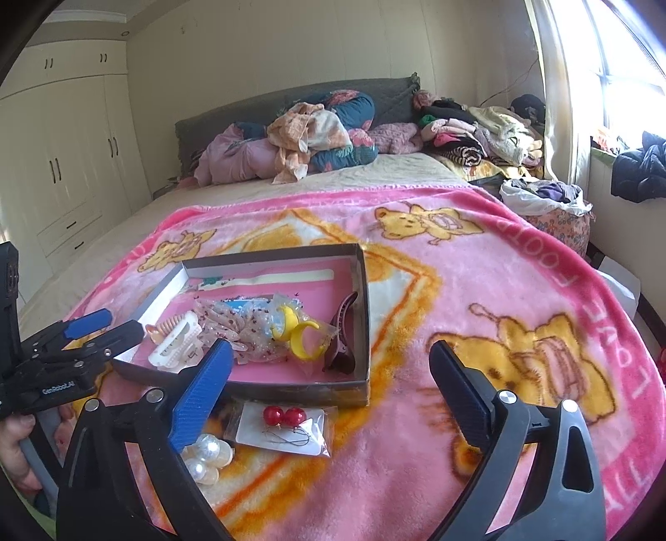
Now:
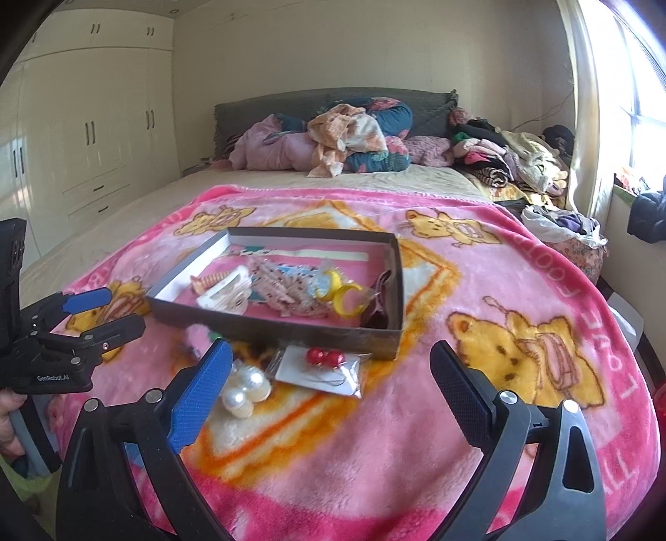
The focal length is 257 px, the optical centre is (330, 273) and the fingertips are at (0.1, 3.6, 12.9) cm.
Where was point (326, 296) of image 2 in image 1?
[283, 336]
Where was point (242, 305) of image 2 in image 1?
[196, 356]
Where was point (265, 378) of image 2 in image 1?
[223, 444]
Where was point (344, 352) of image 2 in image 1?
[304, 409]
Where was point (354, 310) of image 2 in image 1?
[315, 352]
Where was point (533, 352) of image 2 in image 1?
[533, 370]
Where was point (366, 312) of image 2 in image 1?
[328, 353]
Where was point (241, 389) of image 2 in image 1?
[199, 460]
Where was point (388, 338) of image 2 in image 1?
[352, 389]
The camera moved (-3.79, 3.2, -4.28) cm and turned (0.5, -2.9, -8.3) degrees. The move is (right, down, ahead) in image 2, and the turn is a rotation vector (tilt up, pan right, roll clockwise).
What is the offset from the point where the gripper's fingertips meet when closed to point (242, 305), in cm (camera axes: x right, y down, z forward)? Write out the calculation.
Match in image 1: (196, 356)
Lens distortion: too large to triangulate
Depth: about 28.2 cm
Right of the camera: about -10.2 cm
Down from the camera: about 3.7 cm
Offset = (right, down, depth) - fingertips = (-10.2, 3.7, 28.2) - (0.1, 3.6, 12.9) = (-10.3, 0.1, 15.3) cm
Would the fingertips close on that exact spot? no
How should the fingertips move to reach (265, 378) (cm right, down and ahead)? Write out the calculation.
Match in image 1: (223, 444)
Lens distortion: too large to triangulate
Depth: about 19.3 cm
Right of the camera: about -5.4 cm
Down from the camera: about 8.7 cm
Offset = (right, down, depth) - fingertips = (-5.4, 8.7, 19.3) - (0.1, 3.6, 12.9) = (-5.5, 5.1, 6.4) cm
Would the fingertips close on that exact spot? no
